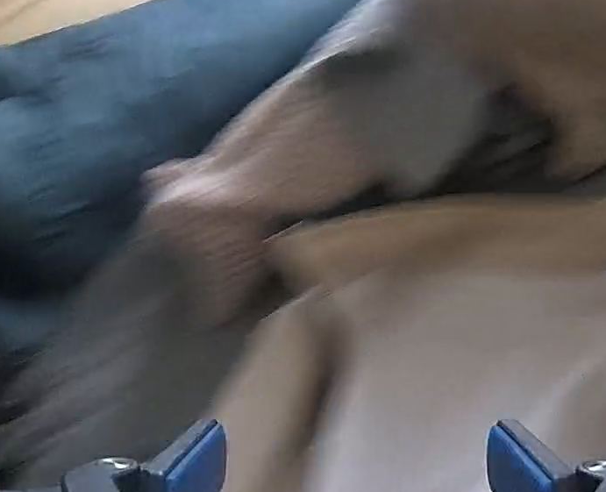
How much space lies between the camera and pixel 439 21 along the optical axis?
515 millimetres

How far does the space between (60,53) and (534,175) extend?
1023 mm

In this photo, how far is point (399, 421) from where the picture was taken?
0.37 m

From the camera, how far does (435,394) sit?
1.230 feet

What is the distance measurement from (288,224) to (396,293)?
0.17 meters

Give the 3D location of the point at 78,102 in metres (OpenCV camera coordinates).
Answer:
(-0.391, -0.253, 1.075)

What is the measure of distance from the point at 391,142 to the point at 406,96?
0.04 m

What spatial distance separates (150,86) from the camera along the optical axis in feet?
3.71

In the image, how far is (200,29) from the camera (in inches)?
48.55

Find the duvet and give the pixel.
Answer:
[9,160]

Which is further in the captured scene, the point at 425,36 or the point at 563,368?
the point at 425,36

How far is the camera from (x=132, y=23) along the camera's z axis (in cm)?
126.5

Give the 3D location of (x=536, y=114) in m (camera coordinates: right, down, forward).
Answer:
(0.189, -0.111, 0.507)

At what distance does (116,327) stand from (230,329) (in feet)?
0.76

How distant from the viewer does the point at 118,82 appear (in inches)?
43.93

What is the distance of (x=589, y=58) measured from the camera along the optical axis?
0.46 meters

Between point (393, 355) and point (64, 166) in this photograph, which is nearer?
point (393, 355)

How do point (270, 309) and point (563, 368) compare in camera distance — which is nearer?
point (563, 368)
